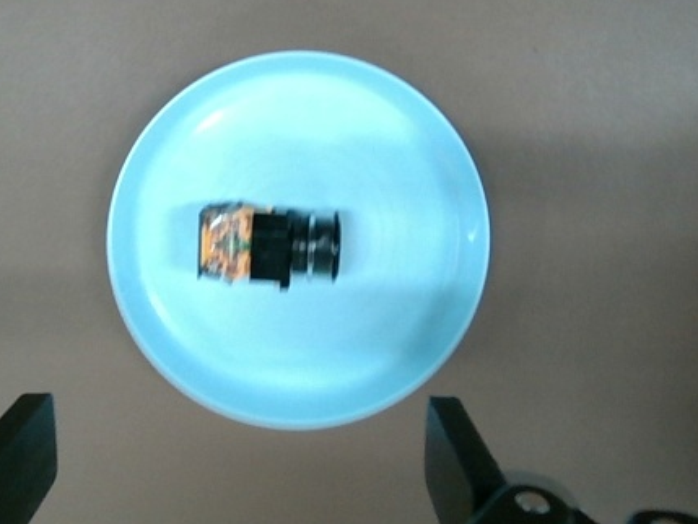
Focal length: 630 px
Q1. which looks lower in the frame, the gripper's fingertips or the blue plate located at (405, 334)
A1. The gripper's fingertips

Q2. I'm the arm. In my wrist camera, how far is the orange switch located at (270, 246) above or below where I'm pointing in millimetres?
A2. Up by 26 millimetres

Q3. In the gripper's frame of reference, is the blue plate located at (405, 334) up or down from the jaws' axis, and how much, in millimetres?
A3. Down by 24 millimetres

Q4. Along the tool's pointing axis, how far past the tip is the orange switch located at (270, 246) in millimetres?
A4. 133 millimetres

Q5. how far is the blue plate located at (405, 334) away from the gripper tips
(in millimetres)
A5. 176 millimetres

